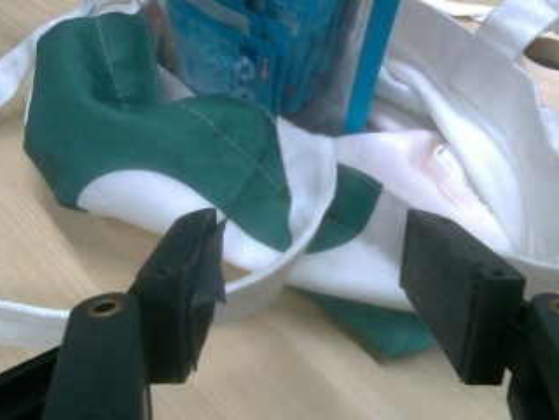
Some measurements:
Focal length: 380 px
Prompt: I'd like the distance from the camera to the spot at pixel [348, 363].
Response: About 16.5 cm.

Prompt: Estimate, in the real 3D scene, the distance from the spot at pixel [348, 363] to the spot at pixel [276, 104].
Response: ~12.5 cm

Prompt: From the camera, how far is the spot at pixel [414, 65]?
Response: Its depth is about 21.5 cm.

